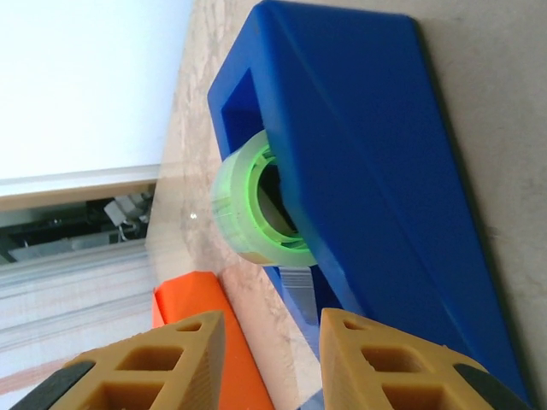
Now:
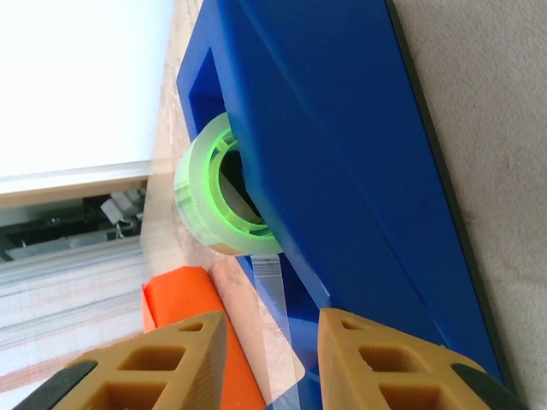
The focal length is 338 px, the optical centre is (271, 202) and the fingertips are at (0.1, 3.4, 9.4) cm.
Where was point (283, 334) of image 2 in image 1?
[308, 342]
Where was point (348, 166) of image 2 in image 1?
[379, 181]
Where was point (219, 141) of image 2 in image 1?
[258, 156]
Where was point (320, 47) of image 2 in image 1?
[354, 69]
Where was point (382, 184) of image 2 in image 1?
[410, 199]
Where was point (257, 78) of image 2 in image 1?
[297, 98]
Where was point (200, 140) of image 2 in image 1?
[242, 155]
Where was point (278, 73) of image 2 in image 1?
[316, 94]
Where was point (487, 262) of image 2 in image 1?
[510, 277]
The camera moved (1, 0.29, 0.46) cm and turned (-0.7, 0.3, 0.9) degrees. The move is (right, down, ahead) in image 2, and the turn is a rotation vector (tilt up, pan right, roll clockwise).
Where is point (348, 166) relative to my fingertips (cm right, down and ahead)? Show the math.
In image 1: (379, 181)
Lens distortion: small
With the camera's turn undone = (379, 181) rotated by (0.7, -0.3, -0.9) degrees = (377, 175)
Disparity in x = 377 − 348 = 29 px
Pixels from centre = 377 − 271 = 106 px
Depth = (focal length × move right − pixels from centre × move ahead) / disparity = (338 × 1 − 106 × 0.46) / 29 = (338 − 48.76) / 29 = 289.24 / 29 = 10.0 cm
Right of the camera = (x − centre x) × depth / focal length = (348 − 271) × 10.0 / 338 = 2.3 cm
Down from the camera = (y − centre y) × depth / focal length = (166 − 202) × 10.0 / 338 = -1.1 cm
Offset = (right, down, depth) − fingertips = (2.3, -1.1, 10.0) − (0.1, 3.4, 9.4) = (2.2, -4.5, 0.6) cm
Would closing now pinch that exact spot? no
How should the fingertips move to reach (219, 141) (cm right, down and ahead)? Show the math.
In image 1: (258, 156)
Lens distortion: small
With the camera's turn undone = (258, 156) rotated by (0.7, -0.3, -0.9) degrees = (255, 152)
Disparity in x = 255 − 219 = 36 px
Pixels from centre = 255 − 271 = -16 px
Depth = (focal length × move right − pixels from centre × move ahead) / disparity = (338 × 1 − (-16) × 0.46) / 36 = (338 − (-7.36)) / 36 = 345.36 / 36 = 9.6 cm
Right of the camera = (x − centre x) × depth / focal length = (219 − 271) × 9.6 / 338 = -1.5 cm
Down from the camera = (y − centre y) × depth / focal length = (141 − 202) × 9.6 / 338 = -1.7 cm
Offset = (right, down, depth) − fingertips = (-1.5, -1.7, 9.6) − (0.1, 3.4, 9.4) = (-1.6, -5.1, 0.2) cm
Would closing now pinch that exact spot? no
